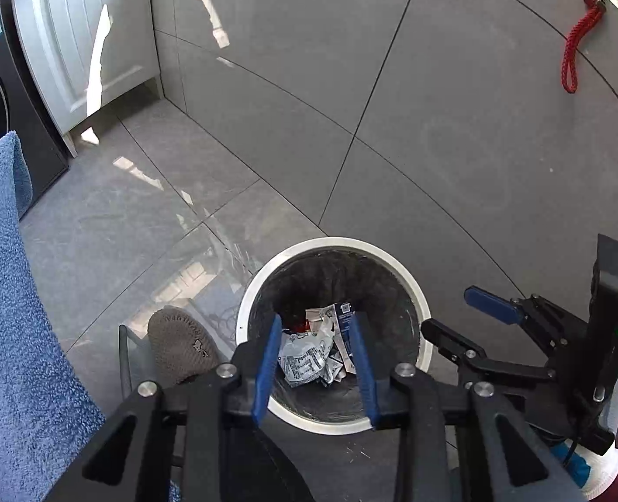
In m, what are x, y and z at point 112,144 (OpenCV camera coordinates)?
(-0.659, -0.351, 0.665)

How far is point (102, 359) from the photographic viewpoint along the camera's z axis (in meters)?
0.44

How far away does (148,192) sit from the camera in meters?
0.62

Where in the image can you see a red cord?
(574,37)

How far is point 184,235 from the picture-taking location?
598mm

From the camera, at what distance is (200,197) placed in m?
0.64

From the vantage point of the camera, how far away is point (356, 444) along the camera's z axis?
485 mm

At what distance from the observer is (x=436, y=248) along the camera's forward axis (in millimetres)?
421

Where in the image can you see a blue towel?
[9,304]

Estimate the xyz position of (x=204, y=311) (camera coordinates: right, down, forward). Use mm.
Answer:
(-227, 131, 540)

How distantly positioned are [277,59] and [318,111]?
0.12 m

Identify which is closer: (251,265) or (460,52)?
(460,52)

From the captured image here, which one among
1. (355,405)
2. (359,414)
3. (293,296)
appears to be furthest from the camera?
(293,296)

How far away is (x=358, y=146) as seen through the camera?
0.40 metres

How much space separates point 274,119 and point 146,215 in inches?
15.87

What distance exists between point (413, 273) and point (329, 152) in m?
0.29

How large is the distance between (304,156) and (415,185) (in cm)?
23.4

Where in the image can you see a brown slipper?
(179, 343)

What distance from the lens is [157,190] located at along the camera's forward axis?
0.63 m

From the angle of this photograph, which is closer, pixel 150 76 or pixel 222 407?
pixel 222 407
